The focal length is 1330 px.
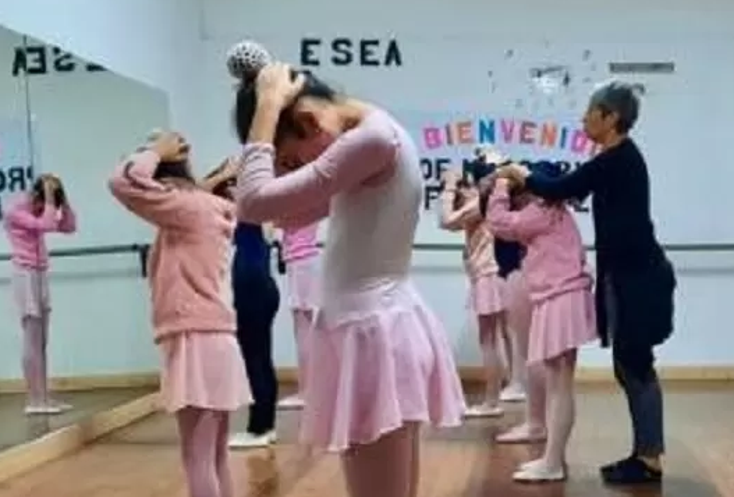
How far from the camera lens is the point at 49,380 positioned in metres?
6.68

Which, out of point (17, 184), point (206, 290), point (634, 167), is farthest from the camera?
point (17, 184)

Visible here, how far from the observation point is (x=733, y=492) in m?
4.70

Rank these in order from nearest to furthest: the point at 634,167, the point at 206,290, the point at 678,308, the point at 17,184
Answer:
the point at 206,290
the point at 634,167
the point at 17,184
the point at 678,308

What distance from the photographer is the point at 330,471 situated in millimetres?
5394

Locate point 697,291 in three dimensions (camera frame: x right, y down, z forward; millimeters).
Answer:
(2249, 285, 8914)

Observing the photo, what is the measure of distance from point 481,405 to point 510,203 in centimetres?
182

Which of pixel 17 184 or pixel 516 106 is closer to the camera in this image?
pixel 17 184

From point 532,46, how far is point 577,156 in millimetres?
797

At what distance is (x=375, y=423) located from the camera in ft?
7.12

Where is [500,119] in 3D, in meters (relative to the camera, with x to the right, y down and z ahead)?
(0.91, -0.88, 9.11)

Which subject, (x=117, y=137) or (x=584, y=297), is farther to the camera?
(x=117, y=137)

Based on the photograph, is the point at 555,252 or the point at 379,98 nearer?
the point at 555,252

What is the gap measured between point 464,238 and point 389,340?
6346 mm

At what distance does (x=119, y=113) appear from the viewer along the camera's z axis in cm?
740

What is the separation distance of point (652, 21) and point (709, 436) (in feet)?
12.3

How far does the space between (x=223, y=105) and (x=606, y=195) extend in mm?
5160

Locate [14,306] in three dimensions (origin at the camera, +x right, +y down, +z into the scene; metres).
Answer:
(-1.65, 0.29, 6.54)

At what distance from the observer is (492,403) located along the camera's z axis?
7025mm

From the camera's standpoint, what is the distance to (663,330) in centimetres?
482

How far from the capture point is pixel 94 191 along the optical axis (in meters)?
7.16

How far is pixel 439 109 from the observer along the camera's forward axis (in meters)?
9.15

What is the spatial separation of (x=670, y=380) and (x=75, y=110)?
4292 mm
